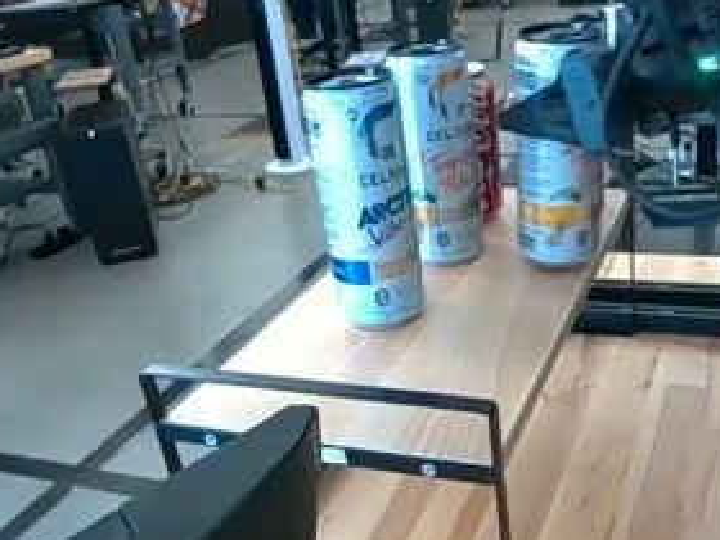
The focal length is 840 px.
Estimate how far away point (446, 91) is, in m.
0.555
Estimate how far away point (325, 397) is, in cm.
45.2
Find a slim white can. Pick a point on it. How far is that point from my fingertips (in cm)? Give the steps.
Where the fingertips would meet: pixel (551, 449), depth ≈ 11.0 cm
Slim white can: pixel (425, 65), depth ≈ 54.3 cm
Ahead = object depth − fingertip depth = 54.3 − 11.0 = 43.3 cm
Right of the fingertips ≈ -4.2 cm
Down from the fingertips ≈ -17.4 cm
Distance = √(ahead² + right² + down²) = √(43.3² + (-4.2)² + (-17.4)²) = 46.9 cm
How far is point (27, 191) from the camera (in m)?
3.826
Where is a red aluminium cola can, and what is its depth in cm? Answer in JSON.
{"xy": [482, 91], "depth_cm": 60.5}
